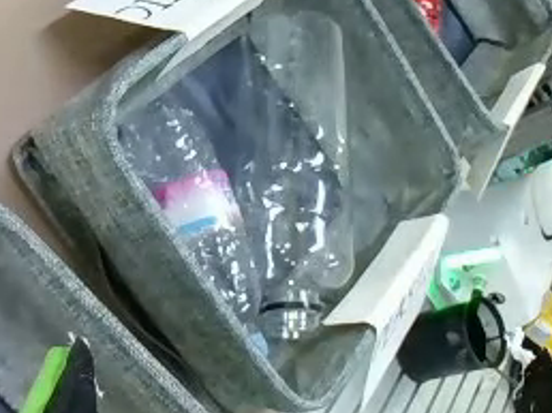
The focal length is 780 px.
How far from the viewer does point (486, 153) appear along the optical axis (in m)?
0.692

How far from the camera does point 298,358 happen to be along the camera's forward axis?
49.1cm

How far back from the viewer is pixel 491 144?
0.685m

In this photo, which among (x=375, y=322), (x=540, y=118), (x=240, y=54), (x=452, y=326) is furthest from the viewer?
(x=540, y=118)

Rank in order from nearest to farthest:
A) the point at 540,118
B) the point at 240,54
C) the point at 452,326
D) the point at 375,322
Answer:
1. the point at 375,322
2. the point at 240,54
3. the point at 452,326
4. the point at 540,118

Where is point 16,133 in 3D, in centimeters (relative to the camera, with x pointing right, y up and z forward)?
(-15.9, 4.4, 45.5)

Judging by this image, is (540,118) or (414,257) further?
(540,118)

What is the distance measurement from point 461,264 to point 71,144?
61.9 cm

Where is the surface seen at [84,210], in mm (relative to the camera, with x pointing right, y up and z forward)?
(-107, -3, 424)

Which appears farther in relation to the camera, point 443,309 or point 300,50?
point 443,309

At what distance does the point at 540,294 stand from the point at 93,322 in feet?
2.315

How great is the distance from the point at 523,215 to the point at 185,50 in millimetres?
548

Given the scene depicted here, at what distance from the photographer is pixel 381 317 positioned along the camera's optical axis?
1.633 feet

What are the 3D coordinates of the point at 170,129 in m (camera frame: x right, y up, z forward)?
(-0.066, 0.048, 0.479)

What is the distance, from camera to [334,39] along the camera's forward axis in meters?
0.599

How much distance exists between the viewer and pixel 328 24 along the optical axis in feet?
1.943

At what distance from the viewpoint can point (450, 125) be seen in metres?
0.658

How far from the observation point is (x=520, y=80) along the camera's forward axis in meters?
0.747

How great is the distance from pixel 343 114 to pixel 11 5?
27.8 cm

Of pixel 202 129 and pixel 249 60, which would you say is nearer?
pixel 202 129

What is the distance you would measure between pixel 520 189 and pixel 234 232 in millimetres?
510

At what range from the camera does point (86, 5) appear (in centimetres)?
47.1

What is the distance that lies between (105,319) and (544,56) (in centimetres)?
59.1
